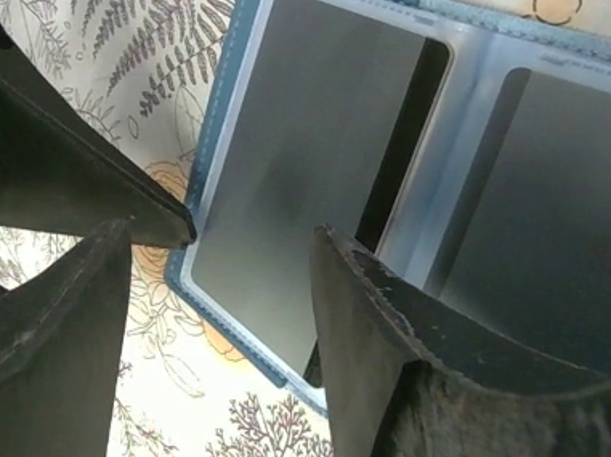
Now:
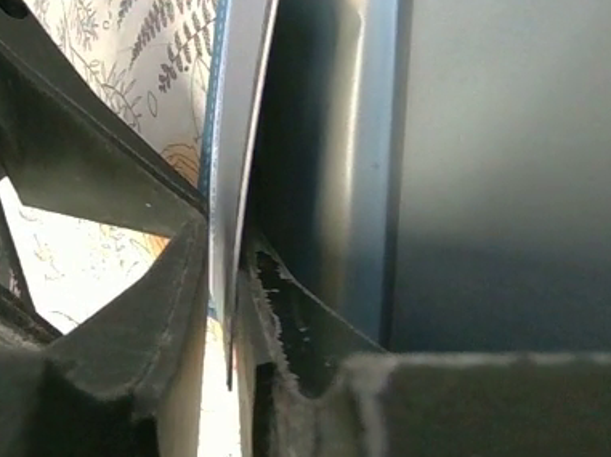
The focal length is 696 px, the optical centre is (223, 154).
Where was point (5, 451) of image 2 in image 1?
on the gripper
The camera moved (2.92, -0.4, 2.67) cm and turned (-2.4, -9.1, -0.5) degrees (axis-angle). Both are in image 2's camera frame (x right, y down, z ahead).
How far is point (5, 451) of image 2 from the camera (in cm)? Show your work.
Match in image 1: it moves with the camera, so can't triangulate
Depth by eye ≈ 3.4 cm
